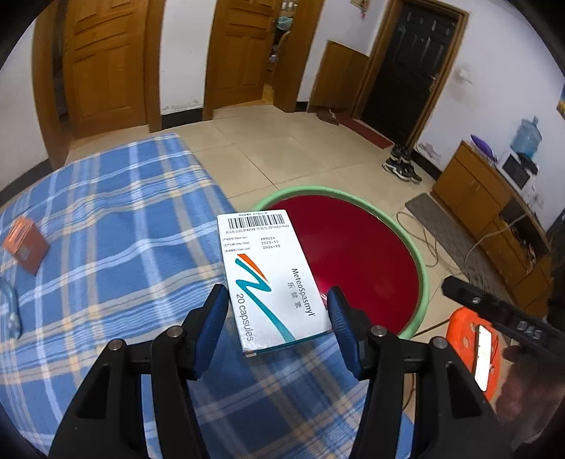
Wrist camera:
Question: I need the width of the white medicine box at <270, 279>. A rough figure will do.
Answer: 5 centimeters

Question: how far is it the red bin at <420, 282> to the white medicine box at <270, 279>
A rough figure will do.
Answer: 22 centimeters

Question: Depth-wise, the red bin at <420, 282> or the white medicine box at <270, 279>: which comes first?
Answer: The white medicine box

